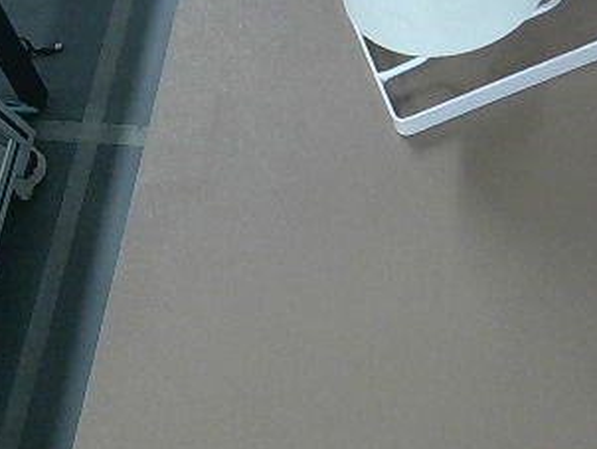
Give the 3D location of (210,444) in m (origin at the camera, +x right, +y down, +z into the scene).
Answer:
(-0.036, 0.091, 0.378)

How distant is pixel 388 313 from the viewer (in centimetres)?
38.2

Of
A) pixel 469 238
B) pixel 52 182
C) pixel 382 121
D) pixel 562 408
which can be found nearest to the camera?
pixel 562 408

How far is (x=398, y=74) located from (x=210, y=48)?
3.71 inches

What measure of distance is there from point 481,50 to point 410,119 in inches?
1.97

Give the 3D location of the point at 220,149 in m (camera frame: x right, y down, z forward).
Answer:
(-0.036, -0.035, 0.425)

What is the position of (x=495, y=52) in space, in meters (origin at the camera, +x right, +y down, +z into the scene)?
(0.087, -0.076, 0.413)

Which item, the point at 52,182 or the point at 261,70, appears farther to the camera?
the point at 52,182

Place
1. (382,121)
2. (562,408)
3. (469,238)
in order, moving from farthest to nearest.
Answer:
1. (382,121)
2. (469,238)
3. (562,408)

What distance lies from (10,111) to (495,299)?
1.112 metres

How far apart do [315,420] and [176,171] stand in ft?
0.437

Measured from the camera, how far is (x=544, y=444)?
0.350 meters

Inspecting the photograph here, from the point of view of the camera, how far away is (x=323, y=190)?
40.7cm

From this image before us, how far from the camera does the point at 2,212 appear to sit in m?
1.339

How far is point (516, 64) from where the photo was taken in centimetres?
40.9

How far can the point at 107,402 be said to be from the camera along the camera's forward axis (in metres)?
0.394

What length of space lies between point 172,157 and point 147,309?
7.4 centimetres

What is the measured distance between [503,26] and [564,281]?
0.364ft

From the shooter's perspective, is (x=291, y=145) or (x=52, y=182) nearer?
(x=291, y=145)

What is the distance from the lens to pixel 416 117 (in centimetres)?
39.6

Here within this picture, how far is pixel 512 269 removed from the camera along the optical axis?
376 millimetres

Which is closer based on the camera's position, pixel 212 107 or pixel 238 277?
pixel 238 277

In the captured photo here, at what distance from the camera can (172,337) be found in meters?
0.398
